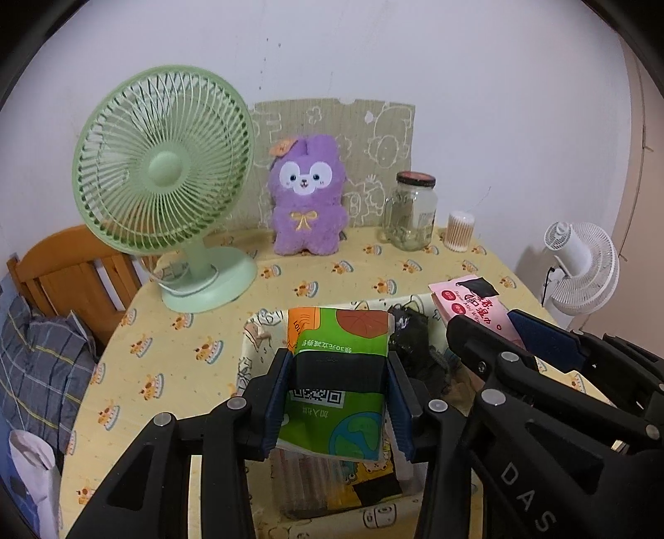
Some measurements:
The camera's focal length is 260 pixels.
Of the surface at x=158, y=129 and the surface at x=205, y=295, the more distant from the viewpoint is the surface at x=205, y=295.
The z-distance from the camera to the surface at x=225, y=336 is 11.7 inches.
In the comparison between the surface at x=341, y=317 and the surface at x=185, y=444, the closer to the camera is the surface at x=185, y=444.
